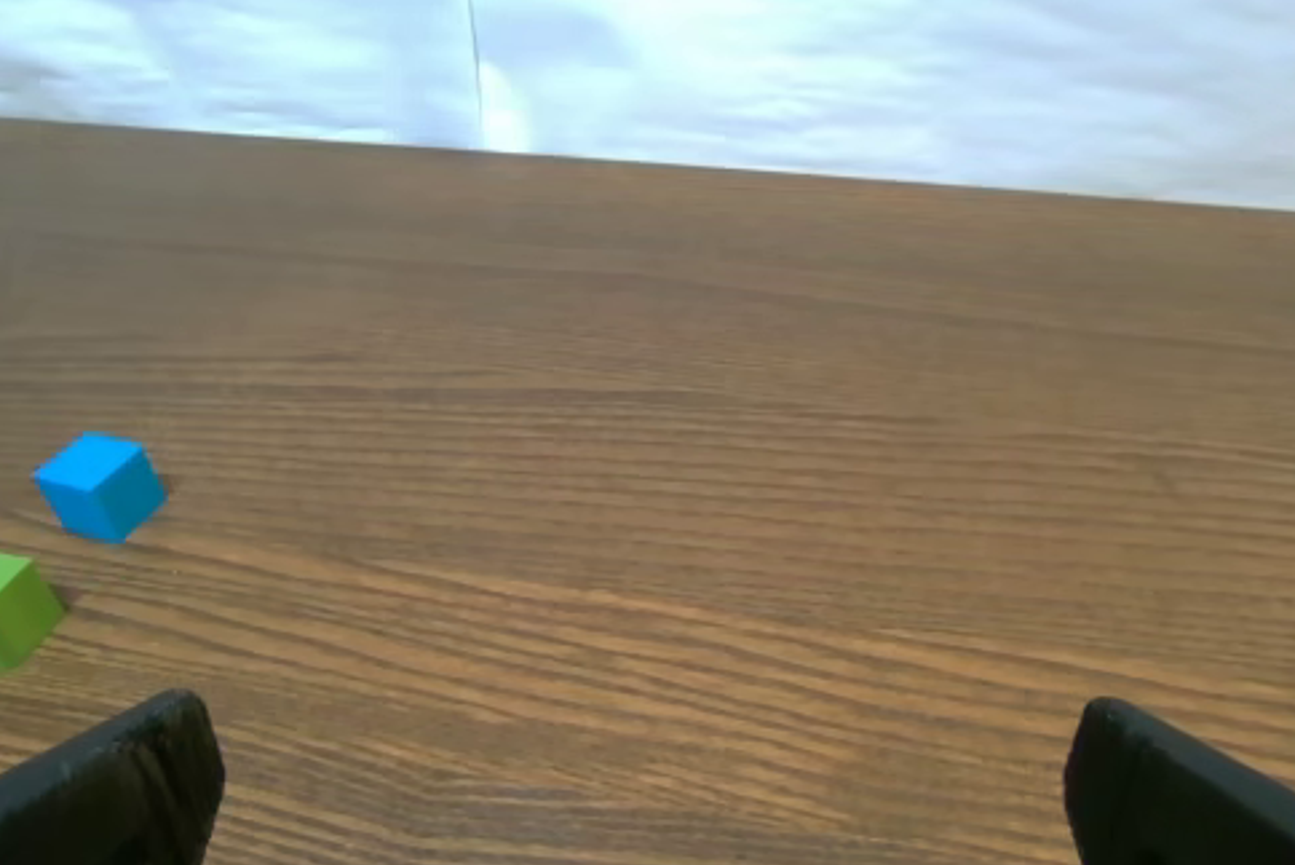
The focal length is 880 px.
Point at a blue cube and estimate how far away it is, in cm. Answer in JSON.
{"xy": [100, 486], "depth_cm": 30.3}
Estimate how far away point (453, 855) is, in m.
0.229
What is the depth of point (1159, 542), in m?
0.318
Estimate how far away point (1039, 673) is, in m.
0.274
